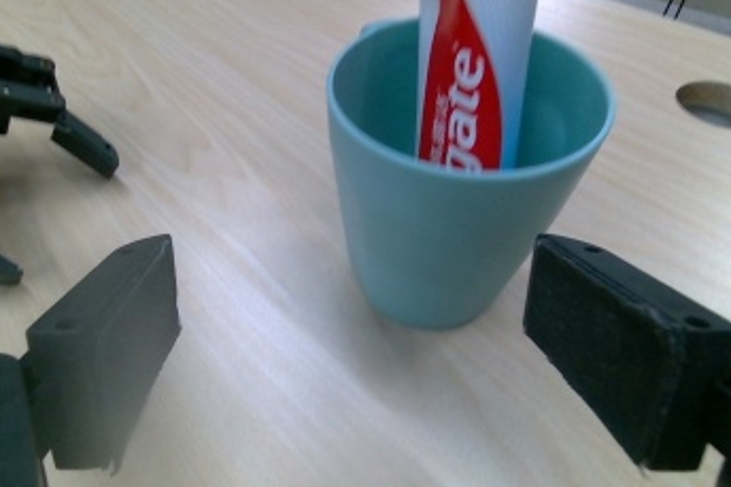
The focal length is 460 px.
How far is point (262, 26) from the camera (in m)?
0.39
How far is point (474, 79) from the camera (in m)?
0.14
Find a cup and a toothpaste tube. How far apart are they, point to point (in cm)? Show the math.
Cup: at (443, 226), depth ≈ 13.8 cm
Toothpaste tube: at (477, 9), depth ≈ 13.5 cm
Difference in the image plane ≈ 6.4 cm
Depth difference = 13.8 - 13.5 = 0.3 cm
Distance = √(difference in the image plane² + depth difference²) = √(6.4² + 0.3²) = 6.4 cm
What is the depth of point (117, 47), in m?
0.38
